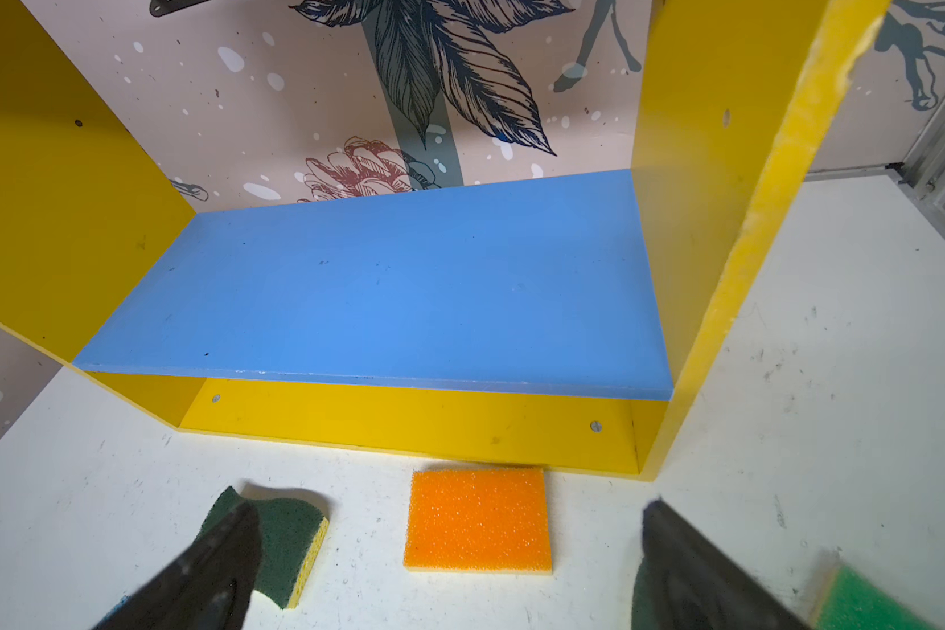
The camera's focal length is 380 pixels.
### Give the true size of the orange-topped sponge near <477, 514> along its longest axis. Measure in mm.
Looks like 112 mm.

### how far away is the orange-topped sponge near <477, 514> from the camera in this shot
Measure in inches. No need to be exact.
12 in.

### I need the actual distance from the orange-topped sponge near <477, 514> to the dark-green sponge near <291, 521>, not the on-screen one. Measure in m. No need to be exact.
About 0.17 m, straight-line.

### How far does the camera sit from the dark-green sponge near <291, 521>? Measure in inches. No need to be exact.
Around 13 in.

